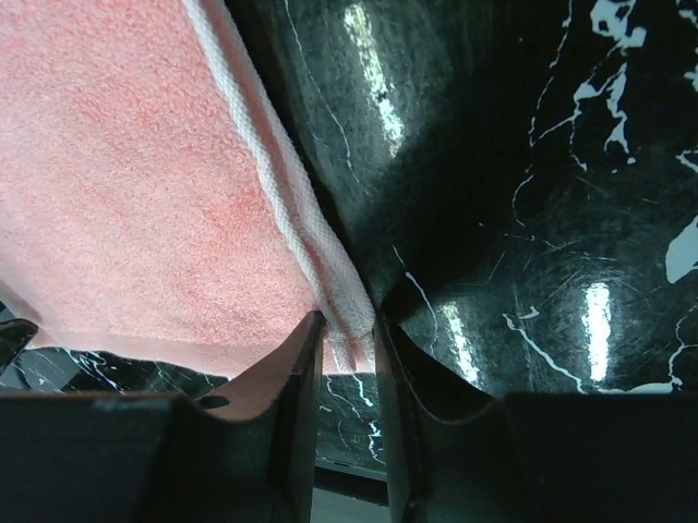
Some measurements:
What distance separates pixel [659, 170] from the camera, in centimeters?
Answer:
That's 8.8 cm.
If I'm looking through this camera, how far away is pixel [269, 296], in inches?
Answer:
That's 6.2 in.
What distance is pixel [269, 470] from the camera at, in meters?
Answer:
Roughly 0.061 m from the viewpoint.
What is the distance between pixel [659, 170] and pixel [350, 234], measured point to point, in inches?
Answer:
Close to 3.1 in.
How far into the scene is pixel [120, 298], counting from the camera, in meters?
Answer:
Approximately 0.199 m.
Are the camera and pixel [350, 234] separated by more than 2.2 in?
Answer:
Yep.
